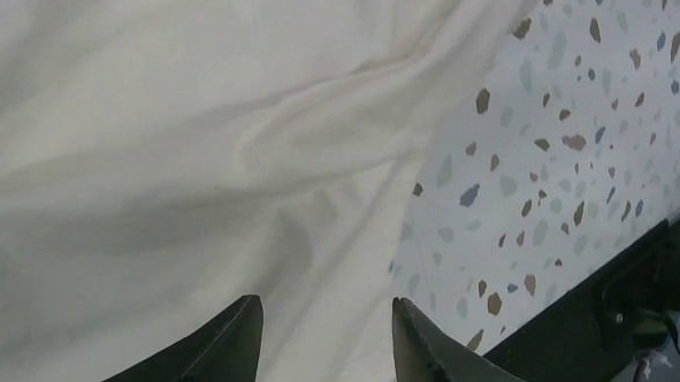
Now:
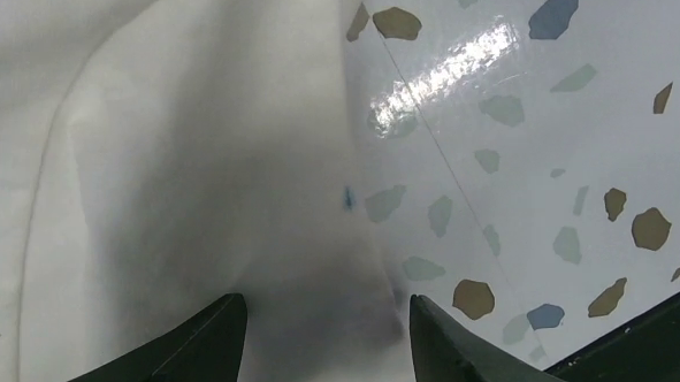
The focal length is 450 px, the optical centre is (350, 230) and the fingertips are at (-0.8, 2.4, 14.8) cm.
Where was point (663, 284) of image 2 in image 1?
[497, 335]
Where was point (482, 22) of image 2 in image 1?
[444, 194]
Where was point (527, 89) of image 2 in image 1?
[456, 226]
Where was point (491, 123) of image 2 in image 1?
[441, 240]
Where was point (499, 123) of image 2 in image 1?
[444, 241]
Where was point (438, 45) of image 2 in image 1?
[427, 200]
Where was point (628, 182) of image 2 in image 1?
[488, 278]
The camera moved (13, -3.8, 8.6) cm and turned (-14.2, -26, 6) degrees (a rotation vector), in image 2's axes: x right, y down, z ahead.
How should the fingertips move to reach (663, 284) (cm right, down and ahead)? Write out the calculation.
In image 1: (497, 335)
Lens distortion: small
Corrected for the turn = (497, 335) rotated by (14.2, 26, -6) degrees = (785, 201)
Parallax in x = 785 - 663 = 122 px
Pixels from centre = 785 - 350 = 435 px
Depth = (focal length · move right - pixels from centre · move ahead) / parallax = (450 · 13 - 435 · 8.6) / 122 = (5850 - 3741) / 122 = 2109 / 122 = 17.3 cm
Right of the camera ≈ 12.2 cm
Down from the camera ≈ 2.1 cm
Offset = (right, down, depth) - fingertips = (12.2, 2.1, 17.3) - (-0.8, 2.4, 14.8) = (13.0, -0.3, 2.5) cm
Between the fingers? no
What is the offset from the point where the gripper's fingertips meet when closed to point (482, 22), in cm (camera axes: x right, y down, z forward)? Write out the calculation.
In image 1: (444, 194)
Lens distortion: small
Corrected for the turn = (444, 194) rotated by (14.2, 26, -6) degrees = (702, 25)
Parallax in x = 702 - 482 = 220 px
Pixels from centre = 702 - 350 = 352 px
Depth = (focal length · move right - pixels from centre · move ahead) / parallax = (450 · 13 - 352 · 8.6) / 220 = (5850 - 3027.2) / 220 = 2822.8 / 220 = 12.8 cm
Right of the camera = (x - centre x) · depth / focal length = (482 - 350) · 12.8 / 450 = 3.8 cm
Down from the camera = (y - centre y) · depth / focal length = (22 - 230) · 12.8 / 450 = -5.9 cm
Offset = (right, down, depth) - fingertips = (3.8, -5.9, 12.8) - (-0.8, 2.4, 14.8) = (4.6, -8.3, -2.0) cm
Between the fingers? no
